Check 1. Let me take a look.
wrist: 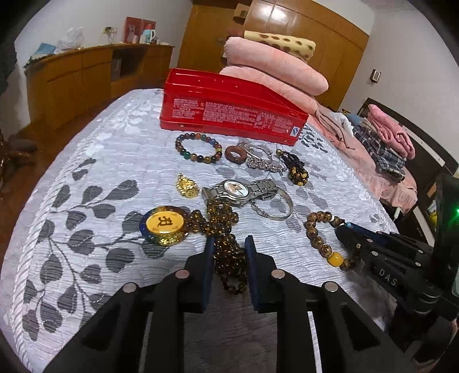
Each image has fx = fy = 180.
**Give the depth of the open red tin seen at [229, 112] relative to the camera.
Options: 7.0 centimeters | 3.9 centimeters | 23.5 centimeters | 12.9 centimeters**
23.5 centimeters

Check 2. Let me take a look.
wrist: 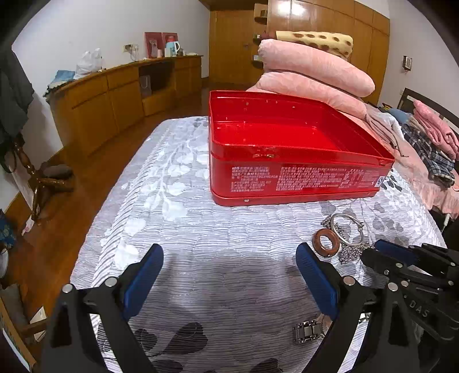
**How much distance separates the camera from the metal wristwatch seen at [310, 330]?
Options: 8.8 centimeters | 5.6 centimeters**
8.8 centimeters

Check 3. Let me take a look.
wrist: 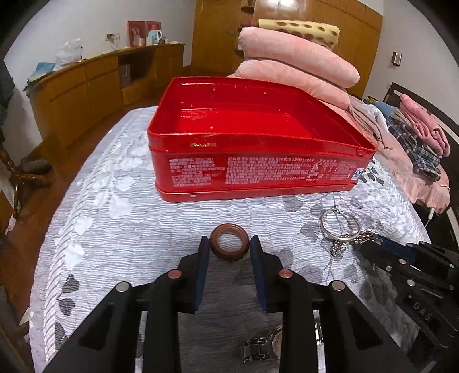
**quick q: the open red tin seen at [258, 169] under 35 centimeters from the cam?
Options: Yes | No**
Yes

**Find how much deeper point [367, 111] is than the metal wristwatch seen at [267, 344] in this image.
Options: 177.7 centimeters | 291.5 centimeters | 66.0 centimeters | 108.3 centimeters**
66.0 centimeters

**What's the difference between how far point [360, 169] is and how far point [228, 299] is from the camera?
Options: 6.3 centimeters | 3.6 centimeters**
6.3 centimeters

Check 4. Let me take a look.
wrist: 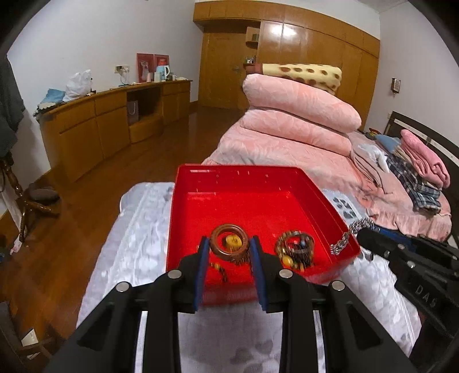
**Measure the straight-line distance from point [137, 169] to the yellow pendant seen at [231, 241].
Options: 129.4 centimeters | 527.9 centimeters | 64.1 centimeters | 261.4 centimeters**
129.4 centimeters

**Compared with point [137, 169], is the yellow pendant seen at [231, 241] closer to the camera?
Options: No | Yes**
Yes

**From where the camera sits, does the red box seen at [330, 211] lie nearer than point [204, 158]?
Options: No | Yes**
Yes

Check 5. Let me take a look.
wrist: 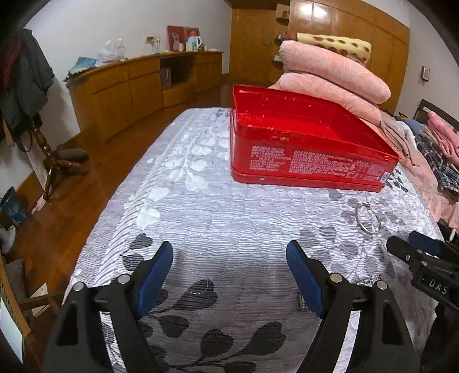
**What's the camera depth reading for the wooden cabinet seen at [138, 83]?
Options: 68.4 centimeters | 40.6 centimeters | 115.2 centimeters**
115.2 centimeters

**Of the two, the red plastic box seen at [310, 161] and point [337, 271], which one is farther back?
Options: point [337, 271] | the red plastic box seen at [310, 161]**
the red plastic box seen at [310, 161]

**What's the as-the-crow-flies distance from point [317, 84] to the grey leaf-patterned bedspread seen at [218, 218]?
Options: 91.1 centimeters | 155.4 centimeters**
91.1 centimeters

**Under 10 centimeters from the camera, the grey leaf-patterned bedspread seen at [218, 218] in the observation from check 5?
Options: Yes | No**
No

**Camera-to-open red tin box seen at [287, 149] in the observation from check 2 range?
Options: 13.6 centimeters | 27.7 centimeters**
13.6 centimeters

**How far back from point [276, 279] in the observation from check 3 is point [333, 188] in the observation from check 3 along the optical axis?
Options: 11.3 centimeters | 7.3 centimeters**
11.3 centimeters

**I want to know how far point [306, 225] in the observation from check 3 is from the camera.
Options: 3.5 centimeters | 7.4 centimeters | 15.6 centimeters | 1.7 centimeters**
15.6 centimeters

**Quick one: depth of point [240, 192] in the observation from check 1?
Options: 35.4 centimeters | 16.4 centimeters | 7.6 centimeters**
16.4 centimeters

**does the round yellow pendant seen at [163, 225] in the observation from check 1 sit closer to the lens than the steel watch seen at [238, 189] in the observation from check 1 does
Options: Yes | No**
Yes

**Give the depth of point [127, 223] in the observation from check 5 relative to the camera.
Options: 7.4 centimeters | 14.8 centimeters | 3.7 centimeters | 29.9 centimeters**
14.8 centimeters

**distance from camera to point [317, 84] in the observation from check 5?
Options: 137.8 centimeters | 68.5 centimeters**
68.5 centimeters

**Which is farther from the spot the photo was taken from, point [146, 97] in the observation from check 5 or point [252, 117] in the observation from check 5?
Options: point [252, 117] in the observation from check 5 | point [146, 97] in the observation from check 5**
point [146, 97] in the observation from check 5

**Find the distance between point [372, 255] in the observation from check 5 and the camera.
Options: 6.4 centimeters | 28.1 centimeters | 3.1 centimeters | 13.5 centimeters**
13.5 centimeters

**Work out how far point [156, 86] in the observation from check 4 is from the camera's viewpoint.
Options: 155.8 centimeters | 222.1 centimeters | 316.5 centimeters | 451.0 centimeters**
155.8 centimeters

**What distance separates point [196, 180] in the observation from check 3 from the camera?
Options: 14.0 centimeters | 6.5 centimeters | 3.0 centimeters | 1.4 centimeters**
14.0 centimeters

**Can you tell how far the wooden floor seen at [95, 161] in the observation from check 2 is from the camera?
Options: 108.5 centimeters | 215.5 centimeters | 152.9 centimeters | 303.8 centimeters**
108.5 centimeters

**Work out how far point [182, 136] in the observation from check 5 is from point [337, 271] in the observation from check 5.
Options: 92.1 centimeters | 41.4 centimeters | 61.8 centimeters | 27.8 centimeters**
27.8 centimeters

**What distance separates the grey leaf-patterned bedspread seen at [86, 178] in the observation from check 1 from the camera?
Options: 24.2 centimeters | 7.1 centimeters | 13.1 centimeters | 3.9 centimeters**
13.1 centimeters

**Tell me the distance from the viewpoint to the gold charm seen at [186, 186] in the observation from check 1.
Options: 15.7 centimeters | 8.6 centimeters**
15.7 centimeters

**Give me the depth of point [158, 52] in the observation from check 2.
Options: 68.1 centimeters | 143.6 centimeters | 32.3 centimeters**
143.6 centimeters

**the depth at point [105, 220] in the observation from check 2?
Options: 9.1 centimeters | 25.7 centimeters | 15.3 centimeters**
15.3 centimeters

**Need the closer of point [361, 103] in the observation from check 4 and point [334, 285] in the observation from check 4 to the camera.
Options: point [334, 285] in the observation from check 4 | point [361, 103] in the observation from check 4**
point [334, 285] in the observation from check 4

